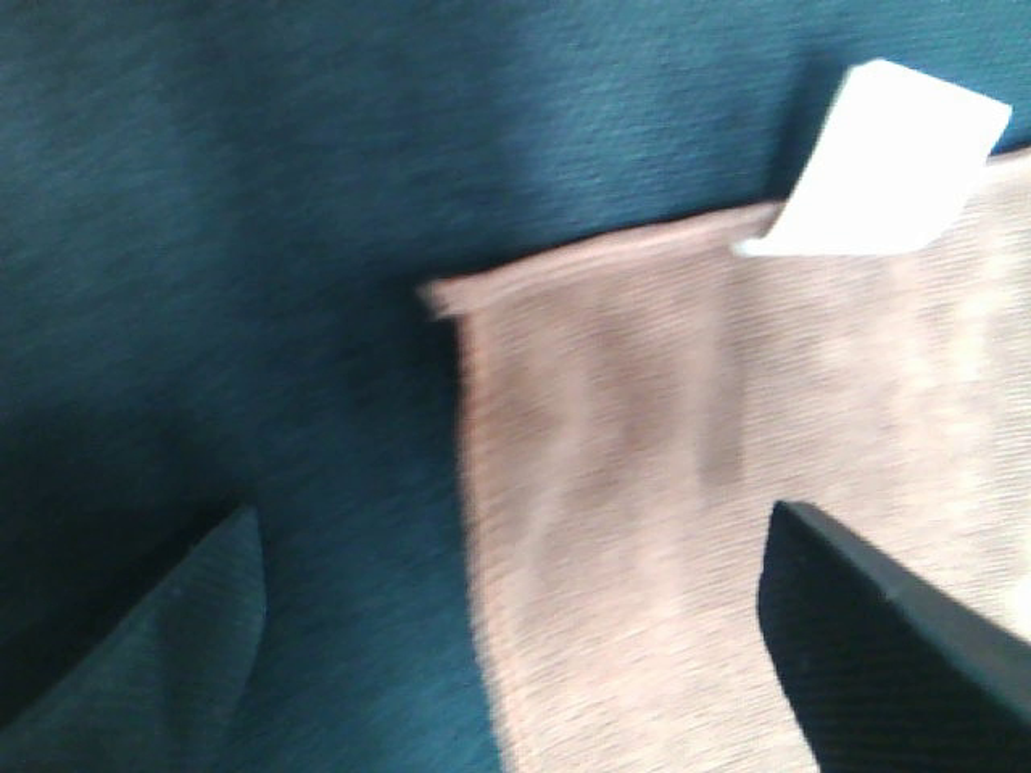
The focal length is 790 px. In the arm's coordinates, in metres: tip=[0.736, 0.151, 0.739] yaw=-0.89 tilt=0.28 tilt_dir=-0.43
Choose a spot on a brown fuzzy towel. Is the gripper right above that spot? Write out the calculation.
Brown fuzzy towel: pixel (667, 385)
Going straight down, the gripper lands at: (501, 541)
Offset right in the picture ≈ 0.027 m
Offset up in the picture ≈ 0.024 m
Picture right, in the arm's axes = (cos(yaw), sin(yaw)) = (cos(-0.89), sin(-0.89)) = (0.629, -0.777)
Picture up, in the arm's axes = (-sin(yaw), cos(yaw)) = (0.777, 0.629)
Move = offset right × picture right + offset up × picture up = 0.027 × (0.629, -0.777) + 0.024 × (0.777, 0.629) = (0.036, -0.006) m
Goal = tip + move = (0.736, 0.151) + (0.036, -0.006) = (0.772, 0.145) m
Length of the move = √(0.036² + (-0.006)²) = 0.036 m
Lined up (within 0.02 m)? 0.036 ≥ 0.02, so no
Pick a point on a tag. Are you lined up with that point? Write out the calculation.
Tag: pixel (907, 140)
Going straight down, the gripper lands at: (501, 541)
Offset right in the picture ≈ 0.059 m
Offset up in the picture ≈ 0.063 m
Picture right, in the arm's axes = (cos(yaw), sin(yaw)) = (cos(-0.89), sin(-0.89)) = (0.629, -0.777)
Picture up, in the arm's axes = (-sin(yaw), cos(yaw)) = (0.777, 0.629)
Move = offset right × picture right + offset up × picture up = 0.059 × (0.629, -0.777) + 0.063 × (0.777, 0.629) = (0.086, -0.006) m
Goal = tip + move = (0.736, 0.151) + (0.086, -0.006) = (0.822, 0.145) m
Length of the move = √(0.086² + (-0.006)²) = 0.086 m
Lined up (within 0.02 m)? 0.086 ≥ 0.02, so no
